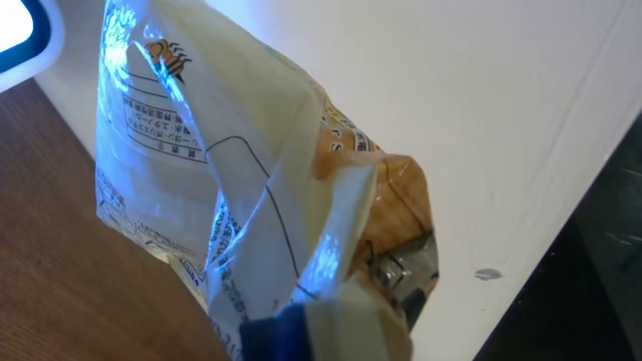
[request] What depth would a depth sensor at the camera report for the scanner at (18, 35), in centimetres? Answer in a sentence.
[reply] The depth of the scanner at (18, 35) is 14.4 cm.
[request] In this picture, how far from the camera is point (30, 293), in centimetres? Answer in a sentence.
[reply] In this image, the depth of point (30, 293) is roughly 23.8 cm.
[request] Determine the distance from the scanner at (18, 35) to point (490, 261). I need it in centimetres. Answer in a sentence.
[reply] The real-world distance between the scanner at (18, 35) and point (490, 261) is approximately 31.3 cm.
